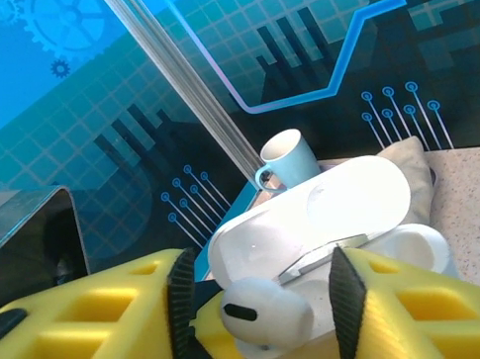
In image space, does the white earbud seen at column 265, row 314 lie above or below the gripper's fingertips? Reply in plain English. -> The white earbud seen at column 265, row 314 appears below the gripper's fingertips in the image.
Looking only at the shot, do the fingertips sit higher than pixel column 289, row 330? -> Yes.
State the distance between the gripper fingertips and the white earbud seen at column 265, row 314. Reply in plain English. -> The straight-line distance between the gripper tips and the white earbud seen at column 265, row 314 is 1.0 centimetres.
